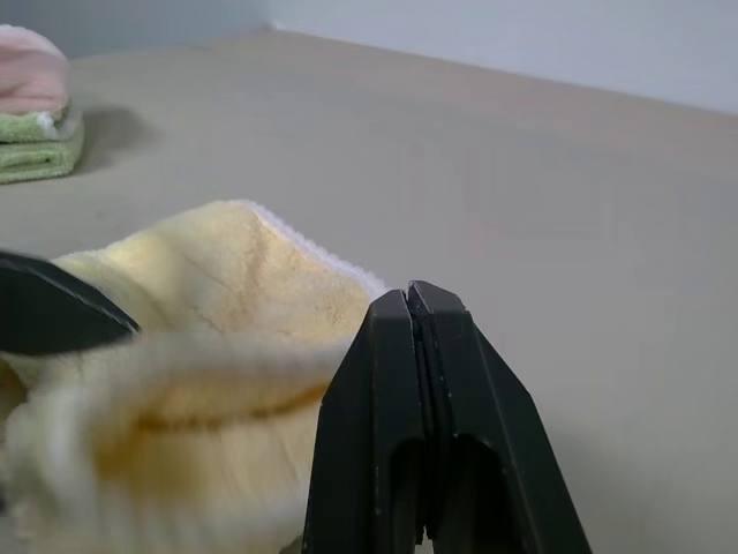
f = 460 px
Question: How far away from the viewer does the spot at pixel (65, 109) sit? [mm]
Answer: 366 mm

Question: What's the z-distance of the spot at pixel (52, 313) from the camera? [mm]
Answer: 117 mm

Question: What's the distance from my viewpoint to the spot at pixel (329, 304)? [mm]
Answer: 172 mm

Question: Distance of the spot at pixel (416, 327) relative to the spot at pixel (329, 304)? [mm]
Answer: 97 mm

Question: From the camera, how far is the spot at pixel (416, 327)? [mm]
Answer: 77 mm

